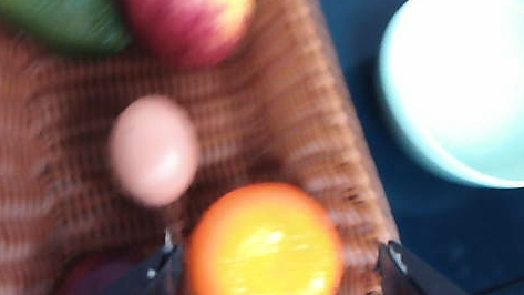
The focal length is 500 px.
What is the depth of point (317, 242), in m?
0.246
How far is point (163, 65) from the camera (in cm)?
31.6
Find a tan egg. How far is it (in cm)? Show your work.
Pixel: (153, 136)
Opposite edges: (154, 95), (154, 205)
Apparent span = 205 - 95 = 110 px
Actual span ≈ 5.9 cm
Distance = focal length * actual span / apparent span = 500 * 5.9 / 110 = 26.8 cm
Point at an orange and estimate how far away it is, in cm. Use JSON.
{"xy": [264, 256], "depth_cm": 23.8}
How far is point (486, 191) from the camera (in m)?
0.357
